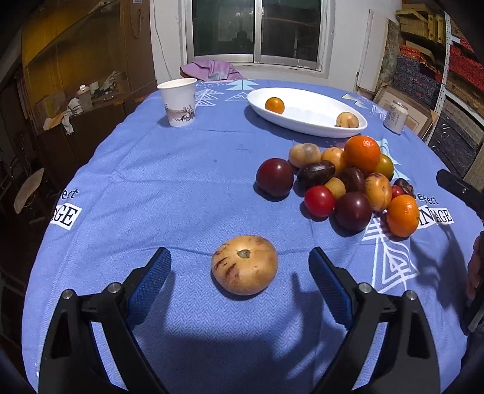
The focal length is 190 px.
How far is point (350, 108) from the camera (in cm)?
35.1
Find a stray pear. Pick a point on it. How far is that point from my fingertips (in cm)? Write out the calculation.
Where the fingertips would meet: at (238, 248), depth: about 13.1 cm
Stray pear: at (244, 264), depth: about 11.0 cm
Forward = object depth - fingertip depth = 11.0 - 13.1 = -2.1 cm
Right of the fingertips: about 0.4 cm
Down from the fingertips: about 0.5 cm
Straight-line distance = sqrt(forward^2 + right^2 + down^2) = sqrt((-2.1)^2 + 0.4^2 + 0.5^2) = 2.2 cm
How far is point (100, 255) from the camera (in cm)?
14.1
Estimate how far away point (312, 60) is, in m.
1.171
